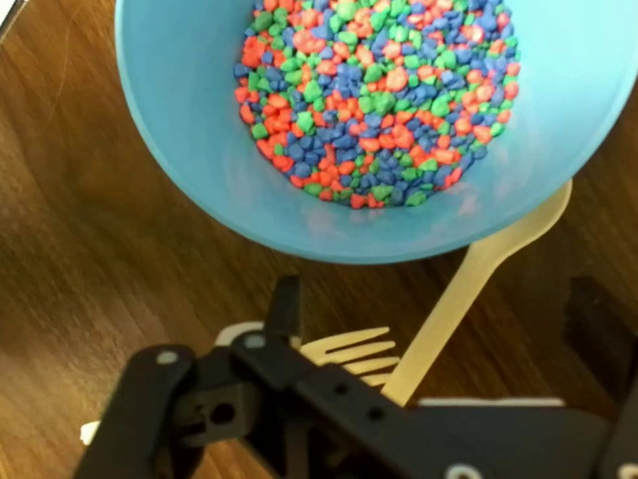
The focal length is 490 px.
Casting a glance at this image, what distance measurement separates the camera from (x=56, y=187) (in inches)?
9.71

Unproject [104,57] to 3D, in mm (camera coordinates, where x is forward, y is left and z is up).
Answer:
(250, 107, 91)

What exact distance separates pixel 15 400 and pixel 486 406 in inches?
9.15

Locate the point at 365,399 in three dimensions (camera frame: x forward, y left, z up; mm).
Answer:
(87, -9, -29)

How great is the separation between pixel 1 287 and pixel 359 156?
18.5 centimetres

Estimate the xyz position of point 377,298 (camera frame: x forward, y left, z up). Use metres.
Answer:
(0.214, -0.026, -0.026)

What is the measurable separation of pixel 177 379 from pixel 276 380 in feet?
0.066

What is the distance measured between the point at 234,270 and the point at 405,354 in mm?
86

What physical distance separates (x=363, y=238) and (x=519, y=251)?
0.257 feet

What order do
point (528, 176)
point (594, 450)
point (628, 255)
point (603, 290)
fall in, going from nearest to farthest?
point (594, 450) → point (603, 290) → point (528, 176) → point (628, 255)

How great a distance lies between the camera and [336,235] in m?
0.172

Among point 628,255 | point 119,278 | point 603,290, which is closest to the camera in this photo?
point 603,290

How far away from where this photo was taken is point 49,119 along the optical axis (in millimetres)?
251

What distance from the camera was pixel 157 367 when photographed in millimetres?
104

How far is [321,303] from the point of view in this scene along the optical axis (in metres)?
0.218

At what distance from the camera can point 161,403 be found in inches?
3.66

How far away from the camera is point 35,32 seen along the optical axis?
0.846 ft

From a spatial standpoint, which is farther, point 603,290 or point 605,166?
point 605,166

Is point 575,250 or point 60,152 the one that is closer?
point 575,250

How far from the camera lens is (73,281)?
0.240m

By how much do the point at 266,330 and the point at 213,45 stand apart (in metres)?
0.143

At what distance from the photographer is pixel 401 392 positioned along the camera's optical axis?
0.202 metres

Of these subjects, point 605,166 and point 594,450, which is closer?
point 594,450
